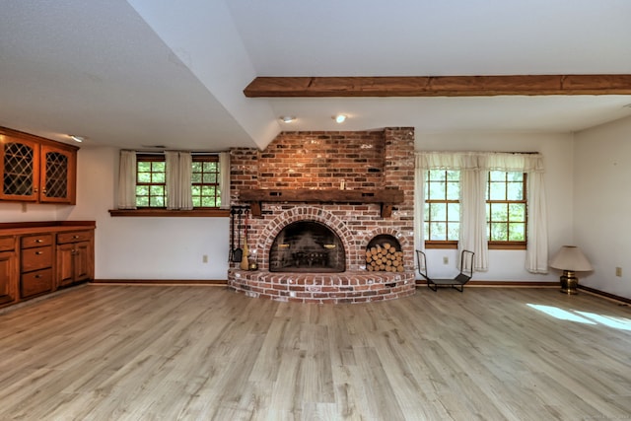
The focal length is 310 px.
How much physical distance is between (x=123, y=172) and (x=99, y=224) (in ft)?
3.04

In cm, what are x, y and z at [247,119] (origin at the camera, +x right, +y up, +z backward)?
(-77, 103, -347)

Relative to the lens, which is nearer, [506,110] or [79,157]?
[506,110]

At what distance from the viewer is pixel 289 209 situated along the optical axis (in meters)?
4.61

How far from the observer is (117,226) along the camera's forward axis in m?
4.87

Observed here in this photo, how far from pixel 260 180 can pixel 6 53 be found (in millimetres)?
3155

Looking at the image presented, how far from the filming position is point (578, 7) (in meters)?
1.92

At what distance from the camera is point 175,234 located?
16.1ft

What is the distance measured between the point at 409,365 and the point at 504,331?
1355 mm

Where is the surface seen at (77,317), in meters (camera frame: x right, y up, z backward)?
(-2.59, -1.17, -3.31)

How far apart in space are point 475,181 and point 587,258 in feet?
6.38

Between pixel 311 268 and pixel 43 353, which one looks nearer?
pixel 43 353

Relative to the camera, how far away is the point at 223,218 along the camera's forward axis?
4891mm

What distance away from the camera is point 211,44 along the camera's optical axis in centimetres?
212

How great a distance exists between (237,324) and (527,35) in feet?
11.6

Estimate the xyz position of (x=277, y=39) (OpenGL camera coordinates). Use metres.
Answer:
(-0.28, 1.28, -2.29)

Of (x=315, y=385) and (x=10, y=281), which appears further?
(x=10, y=281)

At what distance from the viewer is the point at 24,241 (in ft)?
12.2

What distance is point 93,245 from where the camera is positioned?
484cm

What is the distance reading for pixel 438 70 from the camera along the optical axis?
9.04 ft

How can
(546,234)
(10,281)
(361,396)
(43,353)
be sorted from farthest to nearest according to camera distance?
1. (546,234)
2. (10,281)
3. (43,353)
4. (361,396)

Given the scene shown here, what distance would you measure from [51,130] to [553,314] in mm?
6444

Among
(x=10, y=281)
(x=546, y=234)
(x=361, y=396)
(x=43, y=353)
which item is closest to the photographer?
(x=361, y=396)
